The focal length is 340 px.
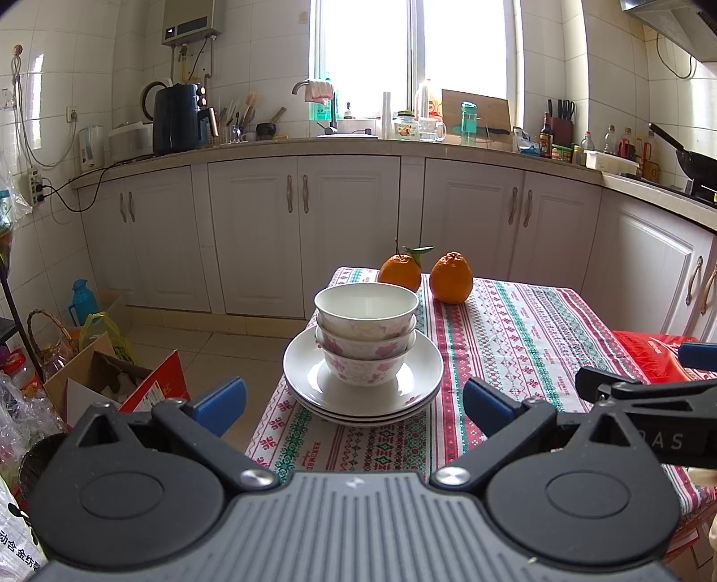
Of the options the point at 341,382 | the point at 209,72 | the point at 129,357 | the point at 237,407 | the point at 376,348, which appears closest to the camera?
the point at 237,407

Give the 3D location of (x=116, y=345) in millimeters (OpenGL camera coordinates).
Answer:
(-879, -164, -998)

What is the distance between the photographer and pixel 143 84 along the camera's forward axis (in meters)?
1.333

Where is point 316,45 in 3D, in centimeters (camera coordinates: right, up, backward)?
(-19.5, 129.7, -132.3)

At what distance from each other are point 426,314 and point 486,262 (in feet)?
2.589

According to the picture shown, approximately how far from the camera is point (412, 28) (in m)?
1.277

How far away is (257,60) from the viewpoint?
52.05 inches

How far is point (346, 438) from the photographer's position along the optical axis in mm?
324

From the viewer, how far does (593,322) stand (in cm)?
53.6

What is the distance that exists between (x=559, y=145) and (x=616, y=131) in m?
0.324

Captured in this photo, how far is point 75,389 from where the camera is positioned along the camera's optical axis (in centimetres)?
63.7

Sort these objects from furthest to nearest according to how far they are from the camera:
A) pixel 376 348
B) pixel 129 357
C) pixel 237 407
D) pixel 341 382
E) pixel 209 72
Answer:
1. pixel 209 72
2. pixel 129 357
3. pixel 341 382
4. pixel 376 348
5. pixel 237 407

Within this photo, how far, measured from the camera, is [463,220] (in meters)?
1.162

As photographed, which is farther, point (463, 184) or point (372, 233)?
point (372, 233)

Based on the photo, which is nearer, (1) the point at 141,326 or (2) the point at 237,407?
(2) the point at 237,407

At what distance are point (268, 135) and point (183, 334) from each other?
105.8cm

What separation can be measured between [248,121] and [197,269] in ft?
2.590

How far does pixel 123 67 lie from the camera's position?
120.0 cm

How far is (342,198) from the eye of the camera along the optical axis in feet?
3.833

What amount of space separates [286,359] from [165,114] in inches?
50.19

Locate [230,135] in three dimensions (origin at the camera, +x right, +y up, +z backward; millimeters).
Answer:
(-562, 748, -1304)

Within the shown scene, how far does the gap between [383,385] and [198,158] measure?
1.183 meters

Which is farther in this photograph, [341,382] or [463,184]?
[463,184]
